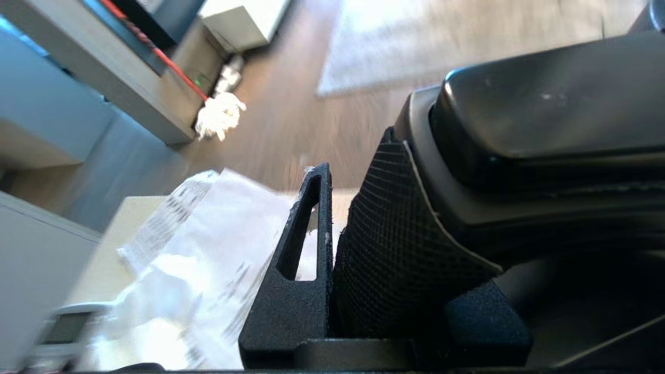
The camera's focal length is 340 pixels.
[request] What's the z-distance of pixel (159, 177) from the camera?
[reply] It's 236 cm away.
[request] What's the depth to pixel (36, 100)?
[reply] The depth is 251 cm.
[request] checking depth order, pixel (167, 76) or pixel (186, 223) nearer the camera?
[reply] Pixel (186, 223) is closer to the camera.
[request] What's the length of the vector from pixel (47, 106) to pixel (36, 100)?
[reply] Straight line: 7 cm.
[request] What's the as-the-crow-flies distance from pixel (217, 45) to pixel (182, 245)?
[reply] About 258 cm.
